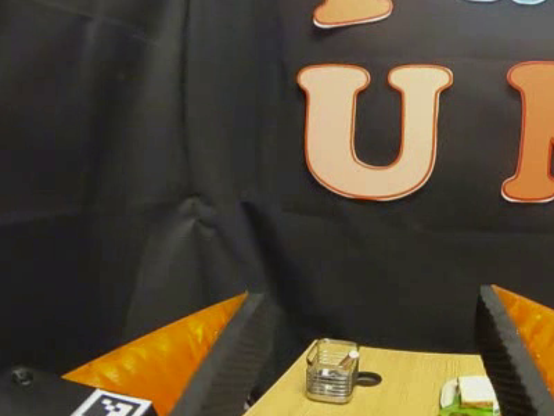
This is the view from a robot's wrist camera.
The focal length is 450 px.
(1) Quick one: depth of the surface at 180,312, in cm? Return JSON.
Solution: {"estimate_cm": 97.7}
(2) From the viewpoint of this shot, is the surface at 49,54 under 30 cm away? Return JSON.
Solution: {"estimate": false}
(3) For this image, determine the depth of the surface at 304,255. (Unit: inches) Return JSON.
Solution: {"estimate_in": 38.2}
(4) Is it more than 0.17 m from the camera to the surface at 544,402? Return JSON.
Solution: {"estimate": false}
